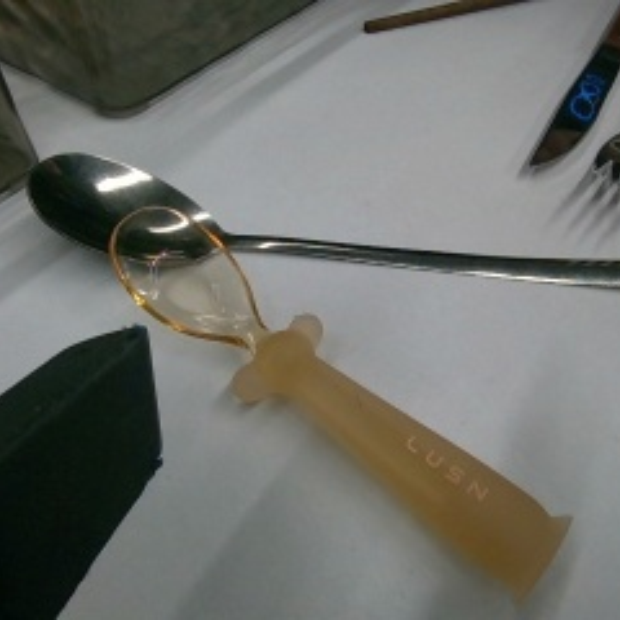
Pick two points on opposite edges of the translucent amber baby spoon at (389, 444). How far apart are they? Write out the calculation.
Actual size ≈ 12.9 cm
Edge pixels: (117, 229), (544, 568)
Size in pixels = √((544 - 117)² + (568 - 229)²) = 545 px
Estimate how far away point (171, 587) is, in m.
0.11
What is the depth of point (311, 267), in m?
0.17
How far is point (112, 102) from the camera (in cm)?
19.2
